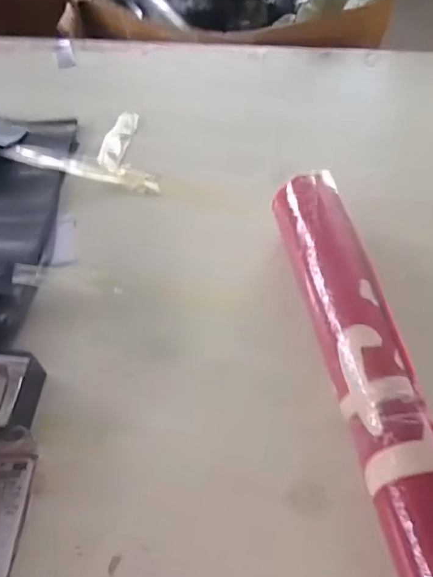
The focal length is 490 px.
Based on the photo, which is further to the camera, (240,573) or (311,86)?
(311,86)

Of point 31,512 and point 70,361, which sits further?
point 70,361

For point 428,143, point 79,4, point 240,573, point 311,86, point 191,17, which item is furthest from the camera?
point 191,17

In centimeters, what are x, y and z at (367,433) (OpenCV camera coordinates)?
(16.9, 16.3, 52.0)

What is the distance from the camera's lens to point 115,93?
3.540 feet

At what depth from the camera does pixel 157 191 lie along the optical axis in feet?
2.919

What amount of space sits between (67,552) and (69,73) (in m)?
0.981

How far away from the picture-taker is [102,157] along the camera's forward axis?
0.952m

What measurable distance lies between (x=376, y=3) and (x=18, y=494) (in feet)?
4.615

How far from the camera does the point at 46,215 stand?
86.5cm

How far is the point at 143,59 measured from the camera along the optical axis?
1.165 metres

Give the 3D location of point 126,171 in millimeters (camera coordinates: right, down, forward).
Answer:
(-163, -210, 929)

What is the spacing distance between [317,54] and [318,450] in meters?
0.946

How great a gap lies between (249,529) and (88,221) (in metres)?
0.569

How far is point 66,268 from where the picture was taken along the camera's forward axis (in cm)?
78.9

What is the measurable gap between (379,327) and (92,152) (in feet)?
2.121

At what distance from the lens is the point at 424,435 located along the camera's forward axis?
1.616 ft

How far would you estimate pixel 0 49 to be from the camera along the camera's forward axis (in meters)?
1.174

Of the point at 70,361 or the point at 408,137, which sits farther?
the point at 408,137

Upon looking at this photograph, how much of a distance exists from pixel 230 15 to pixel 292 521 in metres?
1.418

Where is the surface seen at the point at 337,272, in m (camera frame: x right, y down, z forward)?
(0.163, -0.018, 0.646)

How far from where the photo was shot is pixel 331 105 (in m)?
1.089

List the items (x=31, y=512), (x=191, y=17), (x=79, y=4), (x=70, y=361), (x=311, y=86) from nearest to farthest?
(x=31, y=512)
(x=70, y=361)
(x=311, y=86)
(x=79, y=4)
(x=191, y=17)
